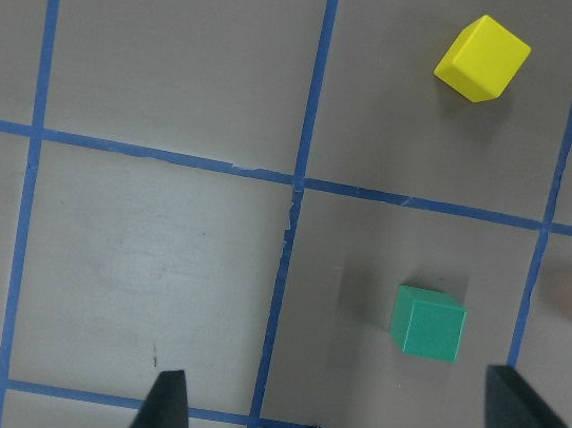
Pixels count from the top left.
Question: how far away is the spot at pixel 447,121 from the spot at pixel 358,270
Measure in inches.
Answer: The distance is about 6 inches.

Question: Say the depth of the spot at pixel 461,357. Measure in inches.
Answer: Approximately 19 inches.

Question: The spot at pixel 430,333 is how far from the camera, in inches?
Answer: 17 inches or so.

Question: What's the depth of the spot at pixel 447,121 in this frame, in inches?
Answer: Somewhere near 18 inches.

